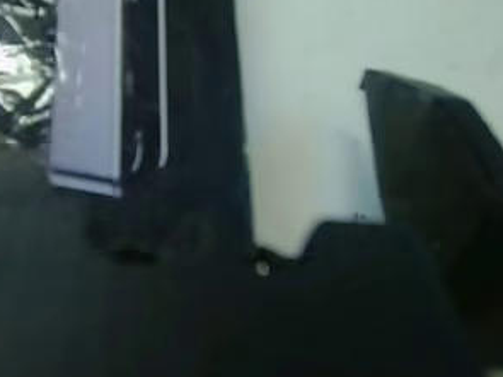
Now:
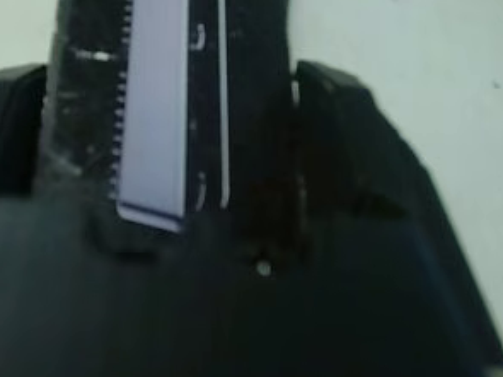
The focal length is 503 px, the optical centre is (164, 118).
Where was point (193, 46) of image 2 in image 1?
moved
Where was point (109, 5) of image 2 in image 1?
moved
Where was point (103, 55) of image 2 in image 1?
moved
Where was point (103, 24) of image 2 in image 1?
moved
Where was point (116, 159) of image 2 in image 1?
moved
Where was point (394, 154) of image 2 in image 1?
on the gripper
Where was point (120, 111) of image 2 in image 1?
moved
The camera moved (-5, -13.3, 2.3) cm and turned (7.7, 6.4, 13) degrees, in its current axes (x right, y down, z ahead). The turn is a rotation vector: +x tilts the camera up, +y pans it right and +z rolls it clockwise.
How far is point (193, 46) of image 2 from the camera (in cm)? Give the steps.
In image 1: it moved, so can't triangulate
Depth by eye ~ 12.1 cm
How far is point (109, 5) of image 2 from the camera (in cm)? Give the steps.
In image 1: it moved, so can't triangulate
Depth by eye ~ 12.3 cm
